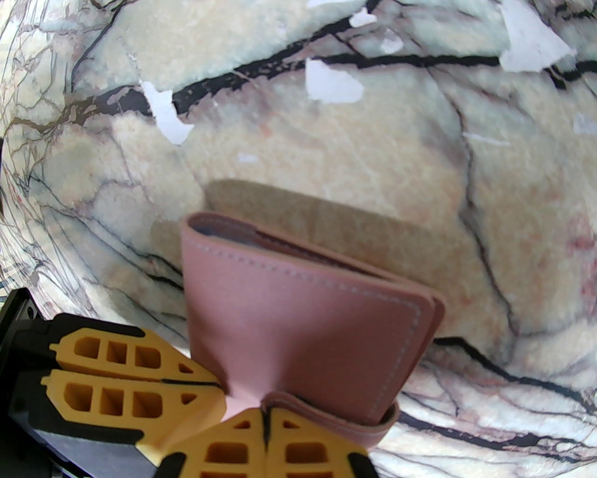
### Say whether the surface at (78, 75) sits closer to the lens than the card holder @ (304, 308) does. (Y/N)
N

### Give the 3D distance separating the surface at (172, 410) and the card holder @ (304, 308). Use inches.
about 2.1 inches

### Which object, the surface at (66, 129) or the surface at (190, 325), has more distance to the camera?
the surface at (66, 129)

